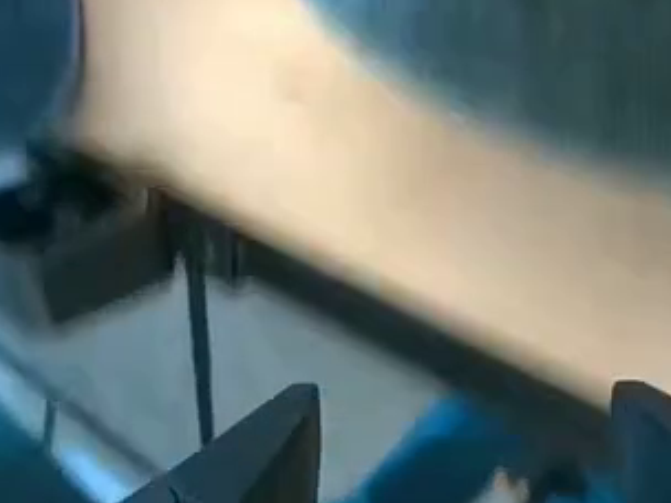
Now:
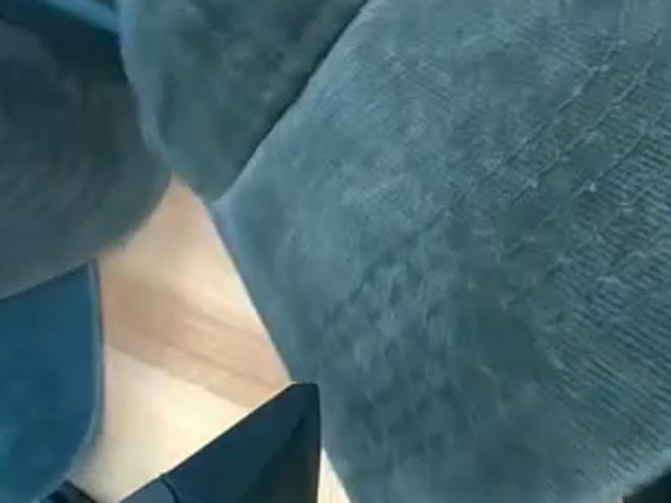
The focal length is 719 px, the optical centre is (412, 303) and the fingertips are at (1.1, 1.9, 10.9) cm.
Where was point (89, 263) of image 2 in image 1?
out of view
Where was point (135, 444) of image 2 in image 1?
[127, 65]
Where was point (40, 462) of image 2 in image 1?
[20, 98]
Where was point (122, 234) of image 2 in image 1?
out of view
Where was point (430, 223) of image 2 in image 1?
out of view
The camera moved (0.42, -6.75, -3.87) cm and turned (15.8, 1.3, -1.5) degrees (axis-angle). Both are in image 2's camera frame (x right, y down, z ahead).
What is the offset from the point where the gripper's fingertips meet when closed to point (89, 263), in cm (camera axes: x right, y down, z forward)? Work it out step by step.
Same point in image 1: out of view, so can't triangulate
Depth ≈ 23.9 cm
Right of the camera = (x - centre x) · depth / focal length = (89 - 412) · 23.9 / 719 = -10.7 cm
Down from the camera = (y - centre y) · depth / focal length = (263 - 303) · 23.9 / 719 = -1.3 cm
Offset = (right, down, depth) - fingertips = (-10.7, -1.3, 23.9) - (1.1, 1.9, 10.9) = (-11.8, -3.2, 13.0) cm
Is that point where the fingertips would close? no
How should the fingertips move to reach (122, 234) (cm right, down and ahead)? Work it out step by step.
Same point in image 1: out of view, so can't triangulate
Depth ≈ 22.6 cm
Right of the camera = (x - centre x) · depth / focal length = (122 - 412) · 22.6 / 719 = -9.1 cm
Down from the camera = (y - centre y) · depth / focal length = (234 - 303) · 22.6 / 719 = -2.2 cm
Offset = (right, down, depth) - fingertips = (-9.1, -2.2, 22.6) - (1.1, 1.9, 10.9) = (-10.2, -4.1, 11.7) cm
Is that point where the fingertips would close? no
